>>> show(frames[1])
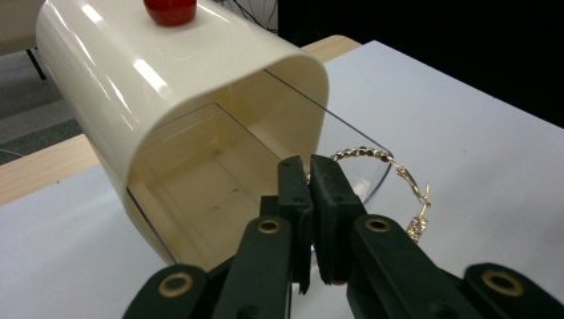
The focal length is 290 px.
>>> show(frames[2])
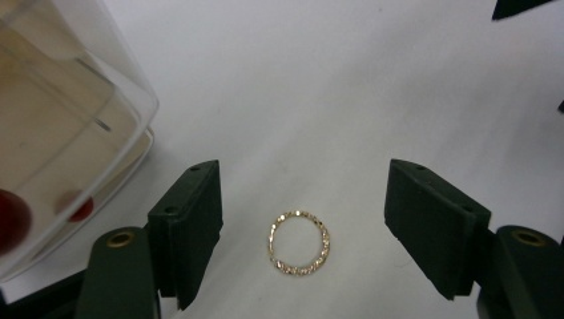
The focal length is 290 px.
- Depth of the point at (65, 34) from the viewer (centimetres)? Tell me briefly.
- 12.7 cm or so.
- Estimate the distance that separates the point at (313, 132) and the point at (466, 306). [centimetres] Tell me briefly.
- Best guess: 16.0 cm.
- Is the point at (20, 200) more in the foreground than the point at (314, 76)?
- yes
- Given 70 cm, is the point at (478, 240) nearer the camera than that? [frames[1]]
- yes
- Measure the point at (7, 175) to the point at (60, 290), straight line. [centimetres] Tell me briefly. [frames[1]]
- About 21.2 cm apart.
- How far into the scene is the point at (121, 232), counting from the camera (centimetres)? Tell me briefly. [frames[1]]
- Roughly 30.1 cm from the viewpoint.
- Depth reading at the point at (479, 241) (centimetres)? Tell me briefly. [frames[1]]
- The depth is 30.4 cm.
